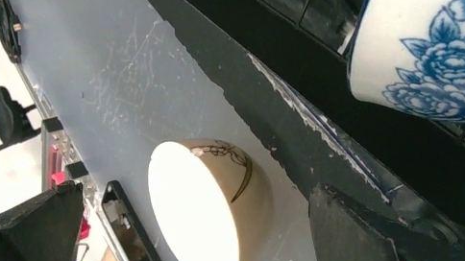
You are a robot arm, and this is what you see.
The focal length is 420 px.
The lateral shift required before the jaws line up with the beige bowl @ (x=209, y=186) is 0.2 in to the right.
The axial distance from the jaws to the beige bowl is 2.9 in.
